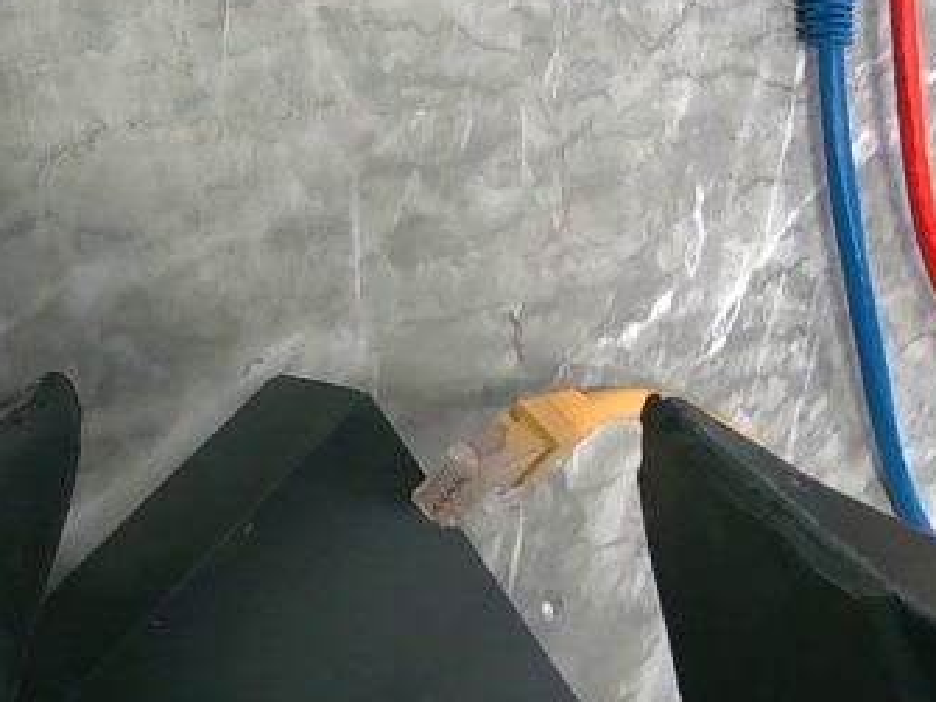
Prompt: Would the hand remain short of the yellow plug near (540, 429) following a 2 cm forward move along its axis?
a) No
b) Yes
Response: a) No

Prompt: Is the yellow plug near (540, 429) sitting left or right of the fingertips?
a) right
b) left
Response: a) right

